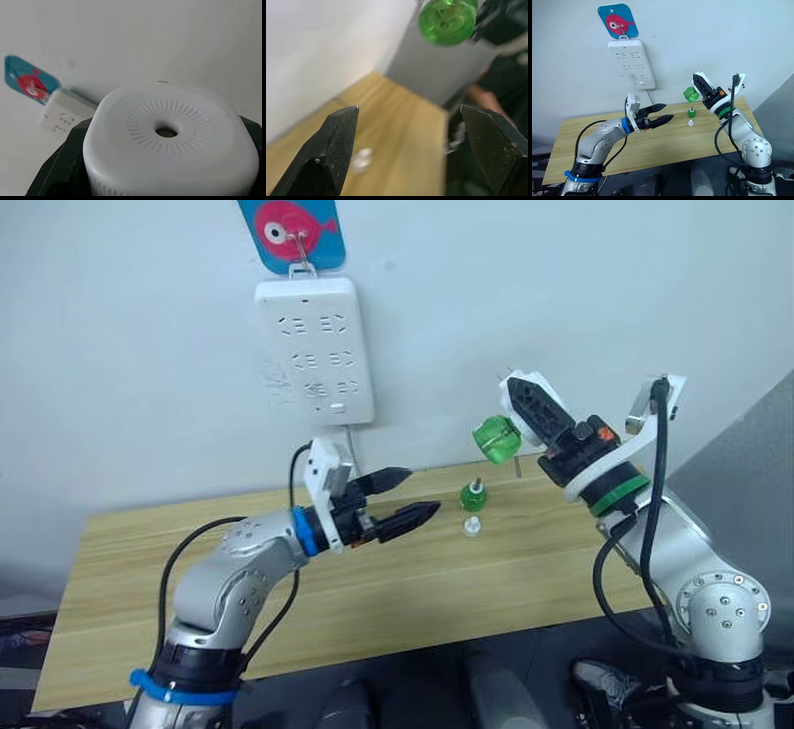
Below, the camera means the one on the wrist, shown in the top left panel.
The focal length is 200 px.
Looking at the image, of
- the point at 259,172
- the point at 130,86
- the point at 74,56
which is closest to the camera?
the point at 259,172

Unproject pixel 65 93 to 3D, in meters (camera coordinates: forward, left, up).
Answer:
(0.299, 0.098, 0.007)

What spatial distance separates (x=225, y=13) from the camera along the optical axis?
20.8cm

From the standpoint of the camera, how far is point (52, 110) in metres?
0.310

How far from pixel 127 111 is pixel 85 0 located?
0.208 m

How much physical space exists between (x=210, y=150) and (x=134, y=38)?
0.208 metres

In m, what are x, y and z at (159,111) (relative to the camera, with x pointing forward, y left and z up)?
(0.075, -0.011, -0.005)

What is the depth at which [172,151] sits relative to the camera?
0.201ft

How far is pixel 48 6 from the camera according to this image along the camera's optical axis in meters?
0.250

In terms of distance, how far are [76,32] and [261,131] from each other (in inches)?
9.58

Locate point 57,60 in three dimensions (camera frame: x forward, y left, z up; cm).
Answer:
(28.8, 10.5, 5.4)

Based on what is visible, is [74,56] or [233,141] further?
[74,56]

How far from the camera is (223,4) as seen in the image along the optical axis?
0.666 ft

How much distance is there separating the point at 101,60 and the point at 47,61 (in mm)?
82

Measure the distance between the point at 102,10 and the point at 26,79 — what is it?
16.8cm

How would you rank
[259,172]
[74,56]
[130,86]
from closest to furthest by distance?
[259,172]
[130,86]
[74,56]

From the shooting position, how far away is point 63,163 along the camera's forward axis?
0.062 m

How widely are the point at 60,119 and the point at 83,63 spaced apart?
3.96 inches

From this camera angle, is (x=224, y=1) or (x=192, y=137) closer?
(x=192, y=137)

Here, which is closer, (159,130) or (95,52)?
(159,130)

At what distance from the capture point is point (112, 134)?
0.065 meters

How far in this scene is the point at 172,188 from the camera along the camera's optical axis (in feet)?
0.175

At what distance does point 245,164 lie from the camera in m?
0.057
